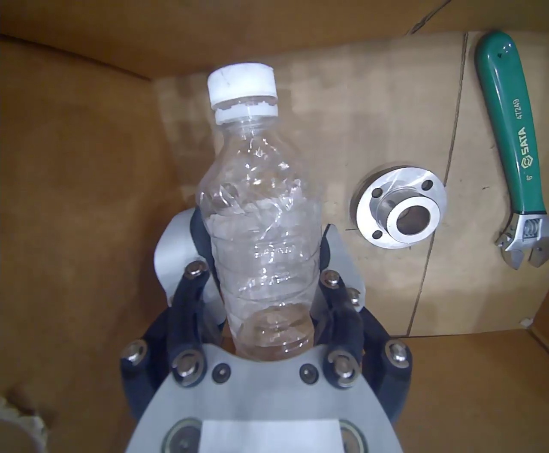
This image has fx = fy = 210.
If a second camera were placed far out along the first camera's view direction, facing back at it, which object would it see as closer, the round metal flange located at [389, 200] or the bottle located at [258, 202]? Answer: the round metal flange
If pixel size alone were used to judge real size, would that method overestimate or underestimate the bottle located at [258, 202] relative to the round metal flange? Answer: overestimate
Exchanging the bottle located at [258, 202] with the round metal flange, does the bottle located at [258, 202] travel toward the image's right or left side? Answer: right
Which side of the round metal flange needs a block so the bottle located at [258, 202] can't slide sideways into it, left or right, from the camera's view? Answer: left
